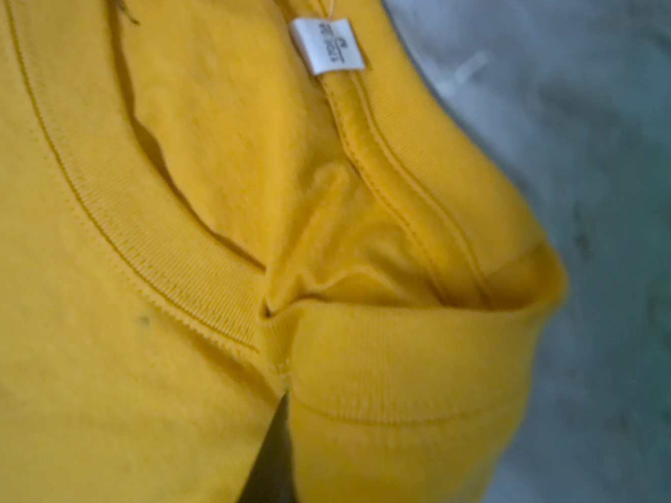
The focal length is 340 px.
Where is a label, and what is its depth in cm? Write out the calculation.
Location: (324, 39)
Edges: (297, 47), (355, 40)
Span in pixels = √((355 - 297)² + (47 - 40)²) = 58 px
Actual span ≈ 1.6 cm
Distance from the camera = focal length · actual span / span in pixels = 340 · 1.6 / 58 = 9.4 cm
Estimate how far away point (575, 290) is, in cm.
10.6
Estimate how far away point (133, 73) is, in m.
0.094
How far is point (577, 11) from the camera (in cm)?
9.4
